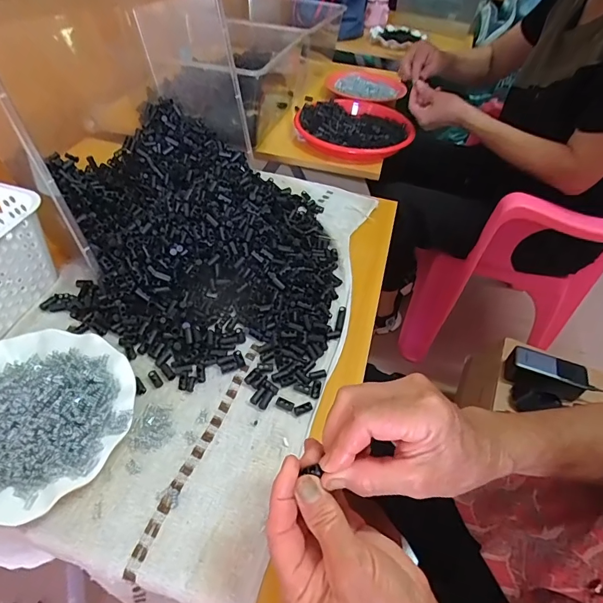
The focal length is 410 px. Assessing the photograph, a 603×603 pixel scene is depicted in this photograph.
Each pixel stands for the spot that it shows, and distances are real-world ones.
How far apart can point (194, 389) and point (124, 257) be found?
7.06 inches

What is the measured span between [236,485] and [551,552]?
28.3 cm

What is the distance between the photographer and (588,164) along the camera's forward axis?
2.291 ft

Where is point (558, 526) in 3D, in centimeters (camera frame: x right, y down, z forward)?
(23.2, 20.3, 37.1)

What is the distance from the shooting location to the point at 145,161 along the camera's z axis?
60.2cm

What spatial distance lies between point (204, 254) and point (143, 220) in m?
0.08

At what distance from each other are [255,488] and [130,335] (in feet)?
0.72

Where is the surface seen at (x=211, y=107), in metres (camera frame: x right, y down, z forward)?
(-0.172, -0.371, 0.784)

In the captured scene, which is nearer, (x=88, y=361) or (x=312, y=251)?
(x=88, y=361)

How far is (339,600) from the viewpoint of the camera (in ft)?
0.78

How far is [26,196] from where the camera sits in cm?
45.3

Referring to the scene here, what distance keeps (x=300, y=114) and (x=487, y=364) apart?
659 millimetres

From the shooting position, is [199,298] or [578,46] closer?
[199,298]

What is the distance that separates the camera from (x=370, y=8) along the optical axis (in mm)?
1404

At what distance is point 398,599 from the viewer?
0.24 meters

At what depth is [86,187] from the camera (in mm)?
521

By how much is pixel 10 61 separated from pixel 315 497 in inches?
30.79

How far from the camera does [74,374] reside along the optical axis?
389 mm

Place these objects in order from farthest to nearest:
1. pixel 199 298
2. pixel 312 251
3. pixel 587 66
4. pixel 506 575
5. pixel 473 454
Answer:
pixel 587 66
pixel 312 251
pixel 199 298
pixel 506 575
pixel 473 454

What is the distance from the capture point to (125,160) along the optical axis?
600 millimetres

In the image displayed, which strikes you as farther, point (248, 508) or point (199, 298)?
point (199, 298)

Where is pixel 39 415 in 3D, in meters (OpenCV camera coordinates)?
(-0.225, 0.098, 0.353)

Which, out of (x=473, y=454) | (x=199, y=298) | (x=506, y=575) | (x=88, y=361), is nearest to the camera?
(x=473, y=454)
